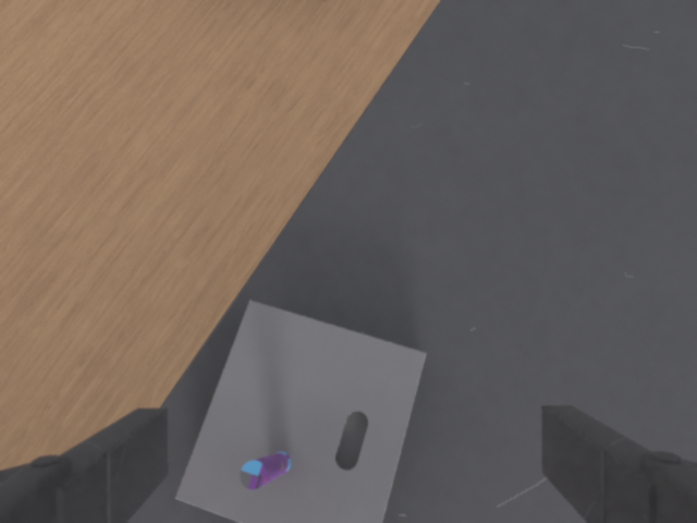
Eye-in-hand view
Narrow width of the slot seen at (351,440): 0.4 inches
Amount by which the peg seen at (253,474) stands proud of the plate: 1.8 inches
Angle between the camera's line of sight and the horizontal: 72 deg
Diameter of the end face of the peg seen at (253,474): 0.3 inches
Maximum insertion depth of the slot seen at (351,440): 0.3 inches
